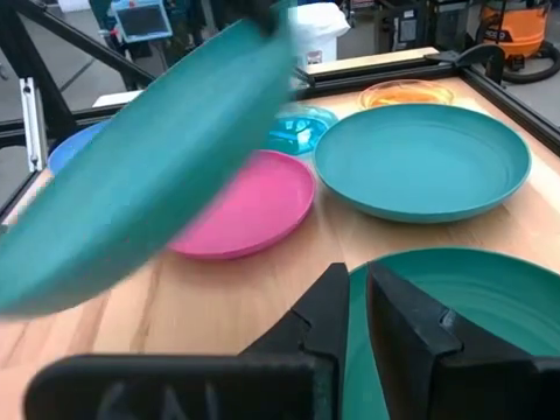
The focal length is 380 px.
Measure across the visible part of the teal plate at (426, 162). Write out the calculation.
True size ≈ 23.9 cm
Edge pixels: (315, 163), (530, 163)
Size in the image = 530 - 315 = 215 px
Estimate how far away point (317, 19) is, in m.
2.164
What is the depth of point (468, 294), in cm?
32.2
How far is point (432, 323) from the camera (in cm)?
6.9
